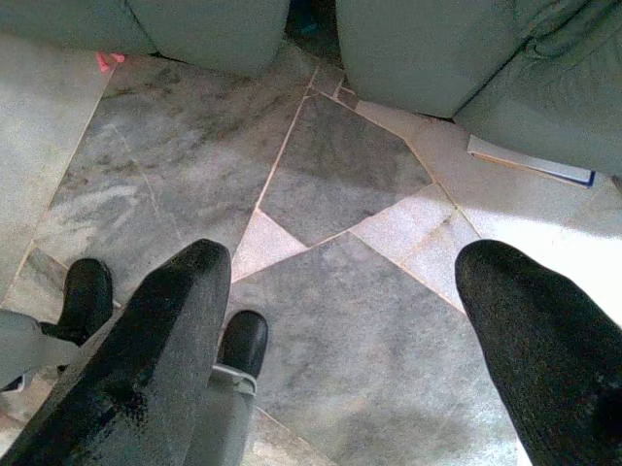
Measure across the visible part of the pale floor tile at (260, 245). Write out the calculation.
Actual span ≈ 8.0 cm
Opposite edges: (250, 220), (269, 265)
Span in the image = √((269 - 250)² + (265 - 220)²) = 49 px
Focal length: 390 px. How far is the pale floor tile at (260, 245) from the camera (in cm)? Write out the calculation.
Depth = focal length · actual span / span in the image = 390 · 8.0 / 49 = 63.7 cm
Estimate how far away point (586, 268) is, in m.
0.66
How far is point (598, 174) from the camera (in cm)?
67.4
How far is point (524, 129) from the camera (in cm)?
45.5
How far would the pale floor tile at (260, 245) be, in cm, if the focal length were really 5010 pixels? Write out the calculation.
Depth = focal length · actual span / span in the image = 5010 · 8.0 / 49 = 818.0 cm
